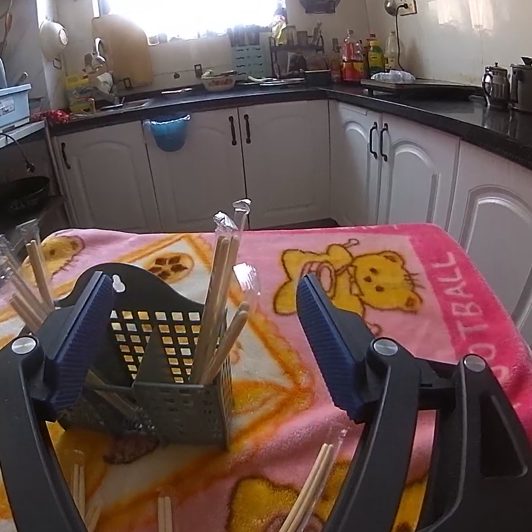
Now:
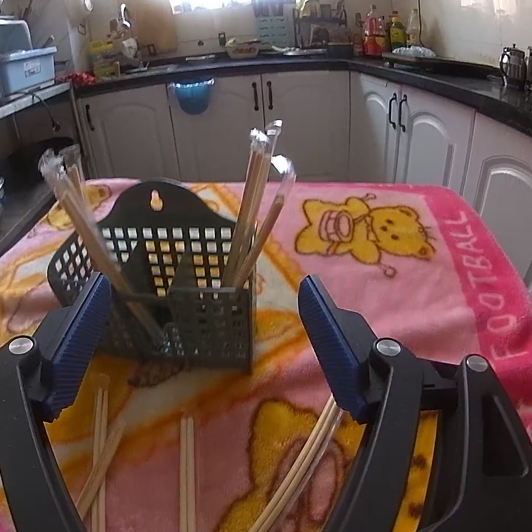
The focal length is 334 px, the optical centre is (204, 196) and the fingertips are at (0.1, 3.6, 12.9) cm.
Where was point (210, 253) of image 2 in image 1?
[180, 335]
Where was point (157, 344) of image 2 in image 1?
[129, 424]
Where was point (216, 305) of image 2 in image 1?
[185, 397]
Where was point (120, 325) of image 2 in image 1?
[90, 407]
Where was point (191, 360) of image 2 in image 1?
[166, 437]
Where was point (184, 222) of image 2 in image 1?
[149, 307]
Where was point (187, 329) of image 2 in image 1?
[158, 415]
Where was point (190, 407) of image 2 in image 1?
[166, 486]
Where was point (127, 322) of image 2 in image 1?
[96, 405]
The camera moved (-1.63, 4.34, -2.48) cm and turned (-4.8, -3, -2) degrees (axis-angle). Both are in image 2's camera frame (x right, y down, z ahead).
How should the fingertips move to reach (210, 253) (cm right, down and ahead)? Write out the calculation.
Same point in image 1: (180, 335)
Lens distortion: too large to triangulate
Depth by eye ≈ 30.3 cm
Right of the camera = (x - centre x) * depth / focal length = (210 - 204) * 30.3 / 334 = 0.5 cm
Down from the camera = (y - centre y) * depth / focal length = (253 - 196) * 30.3 / 334 = 5.2 cm
Offset = (right, down, depth) - fingertips = (0.5, 5.2, 30.3) - (0.1, 3.6, 12.9) = (0.4, 1.6, 17.4) cm
Between the fingers? no
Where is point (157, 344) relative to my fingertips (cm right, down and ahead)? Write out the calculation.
Same point in image 1: (129, 424)
Lens distortion: too large to triangulate
Depth by eye ≈ 29.0 cm
Right of the camera ≈ -4.4 cm
Down from the camera ≈ 14.0 cm
Offset = (right, down, depth) - fingertips = (-4.4, 14.0, 29.0) - (0.1, 3.6, 12.9) = (-4.5, 10.4, 16.1) cm
Between the fingers? no
